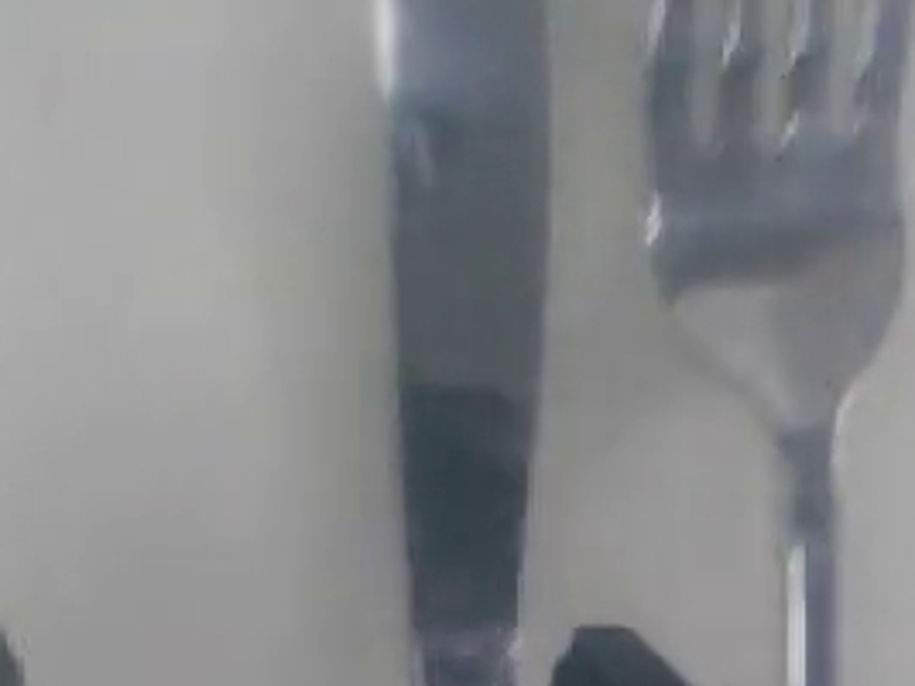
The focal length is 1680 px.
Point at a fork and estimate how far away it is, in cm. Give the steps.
Pixel: (779, 29)
Edge pixels: (654, 193), (900, 210)
Span in the image = sqrt((900 - 654)^2 + (210 - 193)^2) = 247 px
True span ≈ 2.6 cm
Depth = focal length * true span / span in the image = 1680 * 2.6 / 247 = 17.7 cm
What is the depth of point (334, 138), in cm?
17.9
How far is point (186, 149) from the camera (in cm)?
18.0
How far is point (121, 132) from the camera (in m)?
0.180
